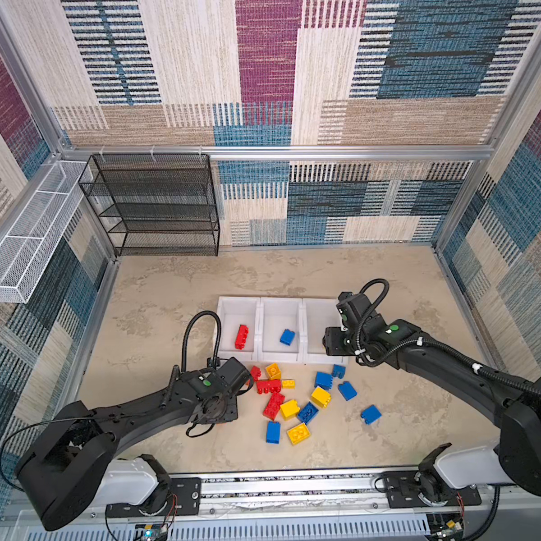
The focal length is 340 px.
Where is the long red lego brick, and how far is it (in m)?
(242, 330), 0.993 m
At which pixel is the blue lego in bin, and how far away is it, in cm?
(287, 336), 99.6 cm
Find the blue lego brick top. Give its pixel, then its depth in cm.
(338, 371), 90.7 cm
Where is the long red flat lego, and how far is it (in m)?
(265, 386), 0.878 m
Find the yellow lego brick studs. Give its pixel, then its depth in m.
(274, 373), 0.894 m
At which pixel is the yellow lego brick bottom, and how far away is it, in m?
(290, 409), 0.849 m
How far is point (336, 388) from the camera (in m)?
0.90
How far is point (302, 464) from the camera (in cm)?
79.2
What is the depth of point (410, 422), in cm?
84.8
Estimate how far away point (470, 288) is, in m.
1.10
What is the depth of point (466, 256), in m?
1.11
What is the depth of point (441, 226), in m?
1.21
